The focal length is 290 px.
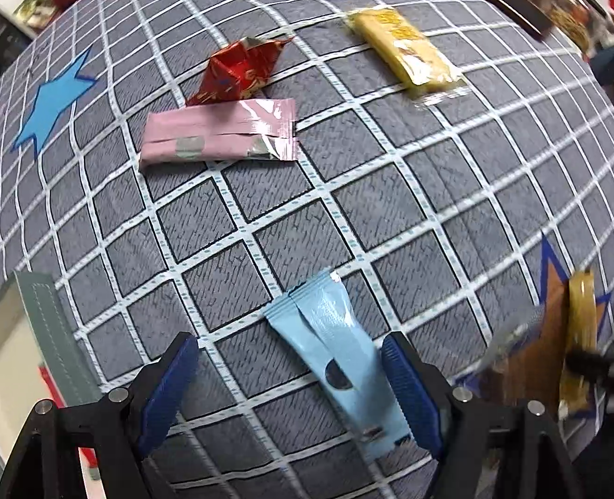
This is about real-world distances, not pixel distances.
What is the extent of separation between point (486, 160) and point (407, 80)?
5.7 centimetres

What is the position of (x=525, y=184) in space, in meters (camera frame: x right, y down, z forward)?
(0.116, -0.035, 0.115)

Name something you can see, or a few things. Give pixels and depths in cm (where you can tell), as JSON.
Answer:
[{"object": "yellow packet", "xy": [408, 52], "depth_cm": 12.1}, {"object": "crumpled red wrapper", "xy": [244, 66]}, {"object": "pink packet", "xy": [221, 137], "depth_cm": 12.1}, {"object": "light blue star", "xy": [53, 104]}, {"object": "grey checked cloth", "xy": [277, 204], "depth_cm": 12.2}, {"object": "light blue packet", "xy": [338, 358], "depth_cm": 11.4}]

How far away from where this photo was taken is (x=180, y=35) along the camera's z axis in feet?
0.439

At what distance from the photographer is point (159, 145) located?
12.2 cm

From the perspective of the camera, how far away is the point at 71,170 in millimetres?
133

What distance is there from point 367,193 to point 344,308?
50 millimetres

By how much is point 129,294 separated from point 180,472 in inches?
4.36

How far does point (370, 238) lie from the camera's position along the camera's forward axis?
0.119 meters

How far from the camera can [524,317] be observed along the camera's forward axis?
112 mm

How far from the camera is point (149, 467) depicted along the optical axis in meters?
0.118

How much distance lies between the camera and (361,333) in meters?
0.114

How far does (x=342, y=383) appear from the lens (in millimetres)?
113

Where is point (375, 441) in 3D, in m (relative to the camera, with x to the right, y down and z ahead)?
(0.034, 0.091, 0.111)

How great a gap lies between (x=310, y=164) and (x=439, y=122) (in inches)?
2.72
